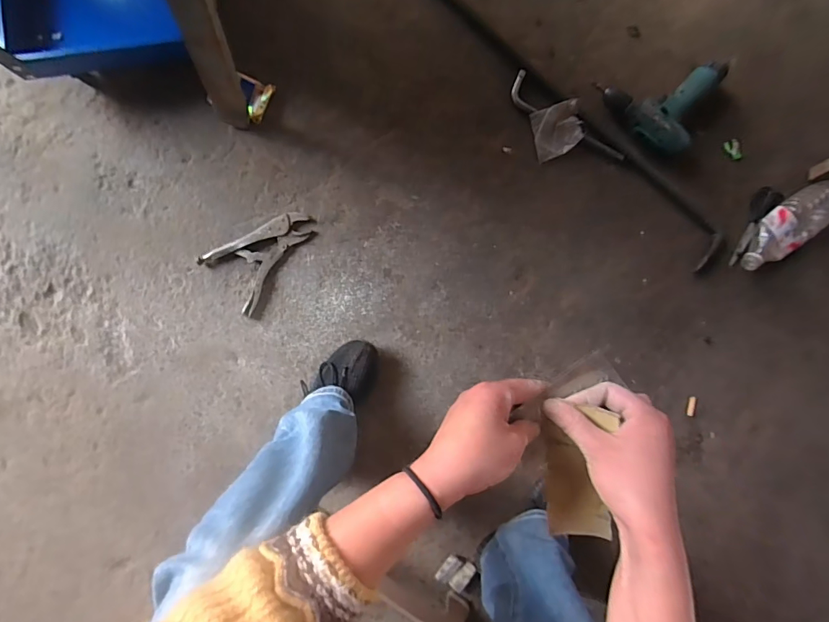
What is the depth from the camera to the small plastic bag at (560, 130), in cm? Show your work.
Opposite edges: (553, 104), (564, 154)
True size across the line of sight ~ 9.4 cm
Size in the image = sqrt((564 - 553)**2 + (154 - 104)**2) = 51 px
Focal length ~ 440 px
Distance = focal length * true size / size in the image = 440 * 9.4 / 51 = 81.1 cm
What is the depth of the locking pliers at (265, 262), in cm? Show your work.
Opposite edges: (197, 263), (315, 221)
True size across the line of sight ~ 22.9 cm
Size in the image = sqrt((315 - 197)**2 + (263 - 221)**2) = 125 px
Distance = focal length * true size / size in the image = 440 * 22.9 / 125 = 80.6 cm
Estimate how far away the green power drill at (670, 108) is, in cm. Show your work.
Opposite edges: (598, 89), (728, 63)
True size across the line of sight ~ 23.7 cm
Size in the image = sqrt((728 - 598)**2 + (89 - 63)**2) = 133 px
Distance = focal length * true size / size in the image = 440 * 23.7 / 133 = 78.4 cm
